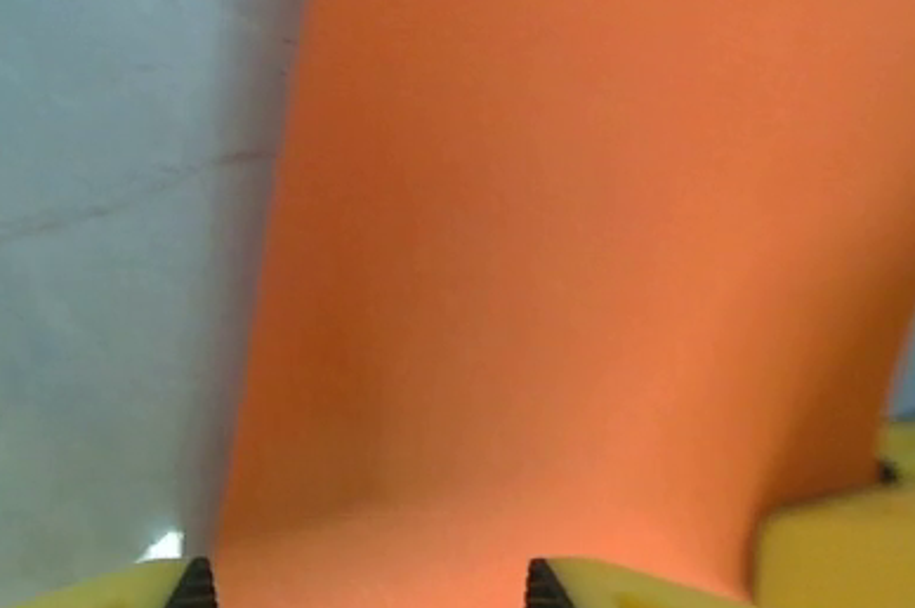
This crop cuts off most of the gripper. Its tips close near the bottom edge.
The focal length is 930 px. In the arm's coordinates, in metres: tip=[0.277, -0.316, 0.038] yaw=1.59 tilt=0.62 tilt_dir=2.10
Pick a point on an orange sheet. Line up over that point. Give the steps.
Orange sheet: at (675, 15)
Where the gripper would land: (296, 543)
Error right in the image ~ 0.051 m
Error up in the image ~ 0.060 m
Image right, in the arm's axes = (cos(yaw), sin(yaw)) = (cos(1.59), sin(1.59)) = (-0.019, 1.000)
Image up, in the arm's axes = (-sin(yaw), cos(yaw)) = (-1.000, -0.019)
Move = error right * image right + error up * image up = 0.051 * (-0.019, 1.000) + 0.060 * (-1.000, -0.019) = (-0.061, 0.050) m
Target = tip + move = (0.277, -0.316) + (-0.061, 0.050) = (0.216, -0.266) m
Length of the move = sqrt((-0.061)**2 + 0.050**2) = 0.079 m
Lined up before the move (within 0.02 m)? 0.079 >= 0.02, so no
